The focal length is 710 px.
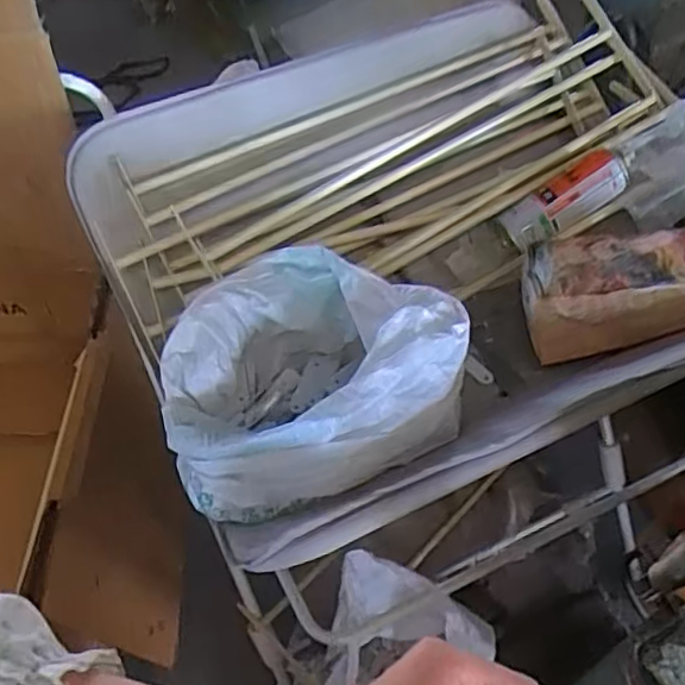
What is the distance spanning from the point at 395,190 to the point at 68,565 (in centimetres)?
80.5

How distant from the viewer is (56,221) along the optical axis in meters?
1.21

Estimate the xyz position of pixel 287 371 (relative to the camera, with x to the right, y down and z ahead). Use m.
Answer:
(-0.065, 0.035, 0.831)

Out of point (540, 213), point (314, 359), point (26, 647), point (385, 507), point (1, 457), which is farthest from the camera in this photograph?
point (1, 457)

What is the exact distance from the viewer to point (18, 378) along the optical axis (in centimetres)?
155.8

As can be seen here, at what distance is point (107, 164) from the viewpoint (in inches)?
40.40

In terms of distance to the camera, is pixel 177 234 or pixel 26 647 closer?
pixel 26 647

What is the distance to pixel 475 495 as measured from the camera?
1339 millimetres

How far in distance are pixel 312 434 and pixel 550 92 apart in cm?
68.1

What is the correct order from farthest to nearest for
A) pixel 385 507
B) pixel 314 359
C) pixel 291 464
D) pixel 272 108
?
pixel 272 108, pixel 314 359, pixel 291 464, pixel 385 507

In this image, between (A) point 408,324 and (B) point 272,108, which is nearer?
(A) point 408,324

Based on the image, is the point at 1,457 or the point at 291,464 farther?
the point at 1,457

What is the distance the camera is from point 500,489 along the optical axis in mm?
1345

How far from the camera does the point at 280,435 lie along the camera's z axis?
0.65 m

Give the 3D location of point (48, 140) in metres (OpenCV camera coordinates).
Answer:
(-0.470, -0.321, 1.134)

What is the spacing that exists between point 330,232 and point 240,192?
133 mm

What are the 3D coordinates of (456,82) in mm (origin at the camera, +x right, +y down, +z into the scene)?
(167, -384, 1088)

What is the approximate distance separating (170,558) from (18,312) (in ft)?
2.12

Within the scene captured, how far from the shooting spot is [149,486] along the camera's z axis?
1.20 meters

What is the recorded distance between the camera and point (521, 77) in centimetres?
103.8

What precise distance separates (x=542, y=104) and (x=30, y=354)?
45.78 inches

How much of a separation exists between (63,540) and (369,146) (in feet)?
2.64

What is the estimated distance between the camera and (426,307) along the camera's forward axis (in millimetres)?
688
